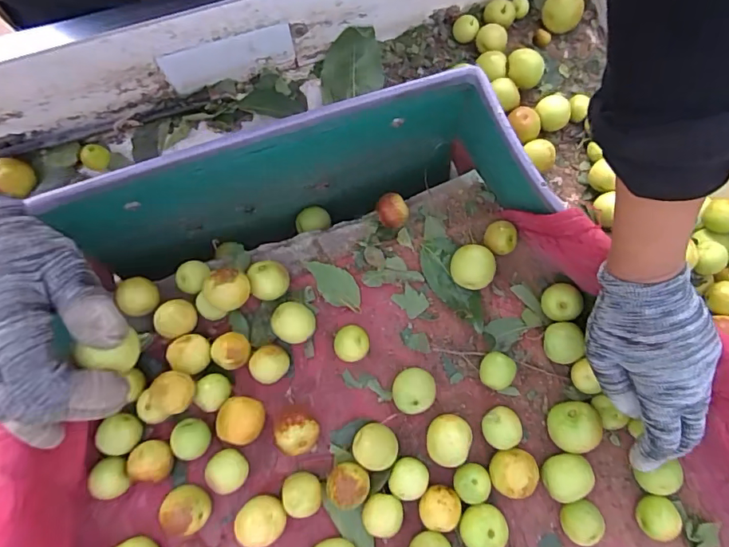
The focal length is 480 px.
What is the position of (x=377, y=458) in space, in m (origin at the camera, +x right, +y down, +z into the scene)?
(0.011, 0.143, 0.377)

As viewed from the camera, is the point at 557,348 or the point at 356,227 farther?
the point at 356,227

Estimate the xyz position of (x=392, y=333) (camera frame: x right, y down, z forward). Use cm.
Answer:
(2.6, 5.3, 42.8)

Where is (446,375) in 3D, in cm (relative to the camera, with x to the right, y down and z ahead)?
(7.2, 8.8, 41.7)

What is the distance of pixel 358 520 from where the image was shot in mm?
396

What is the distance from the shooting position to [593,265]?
14.31 inches

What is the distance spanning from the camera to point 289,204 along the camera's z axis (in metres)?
0.505

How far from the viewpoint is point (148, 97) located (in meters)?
0.469

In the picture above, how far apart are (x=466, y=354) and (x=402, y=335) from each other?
59mm

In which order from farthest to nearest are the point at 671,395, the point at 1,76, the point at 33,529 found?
1. the point at 1,76
2. the point at 33,529
3. the point at 671,395

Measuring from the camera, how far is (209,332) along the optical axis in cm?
43.0

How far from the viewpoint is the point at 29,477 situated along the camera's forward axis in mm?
335

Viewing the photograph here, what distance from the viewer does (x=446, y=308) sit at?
1.408 feet

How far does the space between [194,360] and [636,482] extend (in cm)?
37.5

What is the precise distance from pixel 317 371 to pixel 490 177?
0.238m

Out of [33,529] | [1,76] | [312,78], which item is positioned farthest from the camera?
[312,78]

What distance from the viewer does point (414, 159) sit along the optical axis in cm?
49.7

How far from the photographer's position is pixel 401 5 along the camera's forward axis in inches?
18.07

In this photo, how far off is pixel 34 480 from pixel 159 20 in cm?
34.6

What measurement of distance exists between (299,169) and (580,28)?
0.339m

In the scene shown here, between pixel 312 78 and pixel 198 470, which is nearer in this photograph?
pixel 198 470

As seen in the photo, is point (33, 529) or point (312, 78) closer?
point (33, 529)

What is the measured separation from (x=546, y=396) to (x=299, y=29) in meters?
0.398
